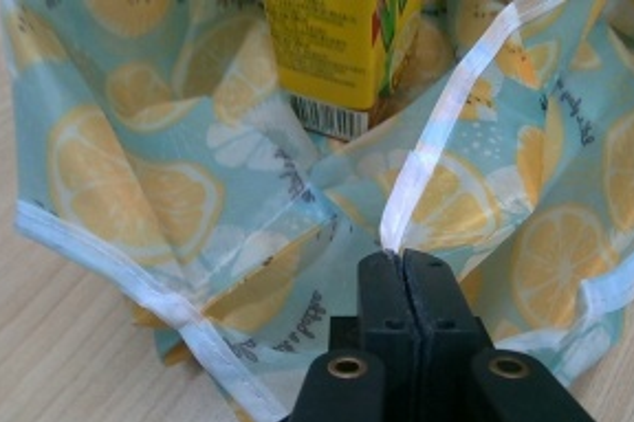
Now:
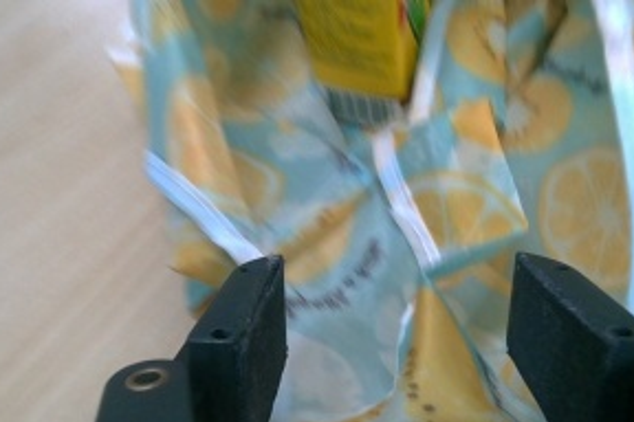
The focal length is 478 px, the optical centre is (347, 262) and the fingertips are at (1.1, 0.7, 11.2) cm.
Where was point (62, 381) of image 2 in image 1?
out of view
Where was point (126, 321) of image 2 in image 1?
[72, 345]
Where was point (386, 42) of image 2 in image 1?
[358, 55]
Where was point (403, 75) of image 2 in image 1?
[373, 91]
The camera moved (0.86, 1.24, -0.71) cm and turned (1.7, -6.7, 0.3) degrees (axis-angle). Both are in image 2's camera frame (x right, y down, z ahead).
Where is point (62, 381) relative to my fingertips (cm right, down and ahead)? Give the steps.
Same point in image 1: out of view, so can't triangulate
Estimated depth ≈ 18.5 cm
Right of the camera = (x - centre x) × depth / focal length = (62 - 347) × 18.5 / 478 = -11.0 cm
Down from the camera = (y - centre y) × depth / focal length = (381 - 262) × 18.5 / 478 = 4.6 cm
Offset = (right, down, depth) - fingertips = (-11.0, 4.6, 18.5) - (1.1, 0.7, 11.2) = (-12.1, 3.9, 7.3) cm
Would the fingertips close on that exact spot? no
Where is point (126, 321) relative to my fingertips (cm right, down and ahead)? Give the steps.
Same point in image 1: (72, 345)
Lens distortion: small
Without the rotation = (72, 345) rotated by (-1.7, 6.7, -0.3) degrees = (141, 356)
Shift in y = 356 - 321 = 35 px
Pixels from centre = 356 - 262 = 94 px
Depth = (focal length × move down - pixels from centre × move ahead) / shift = (478 × 1.24 - 94 × (-0.71)) / 35 = (592.72 - (-66.74)) / 35 = 659.46 / 35 = 18.8 cm
Right of the camera = (x - centre x) × depth / focal length = (126 - 347) × 18.8 / 478 = -8.7 cm
Down from the camera = (y - centre y) × depth / focal length = (321 - 262) × 18.8 / 478 = 2.3 cm
Offset = (right, down, depth) - fingertips = (-8.7, 2.3, 18.8) - (1.1, 0.7, 11.2) = (-9.8, 1.6, 7.6) cm
Would the fingertips close on that exact spot? no
